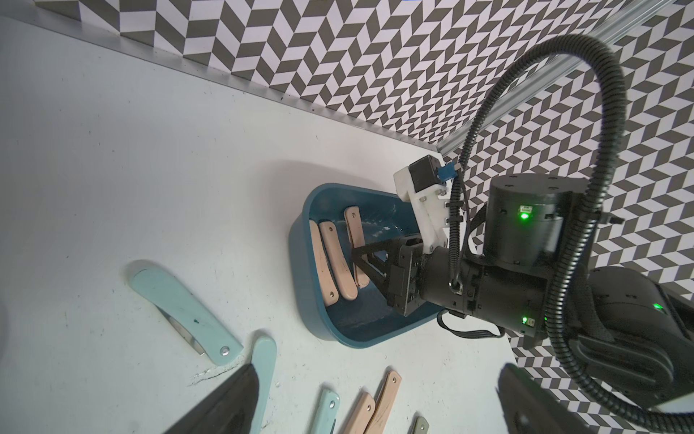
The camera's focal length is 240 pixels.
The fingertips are 18 centimeters off the work surface.
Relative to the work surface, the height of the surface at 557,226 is 24 centimeters.
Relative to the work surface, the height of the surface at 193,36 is 2 centimeters.
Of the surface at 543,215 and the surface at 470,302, the surface at 470,302 is lower.
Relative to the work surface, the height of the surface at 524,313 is 19 centimeters.
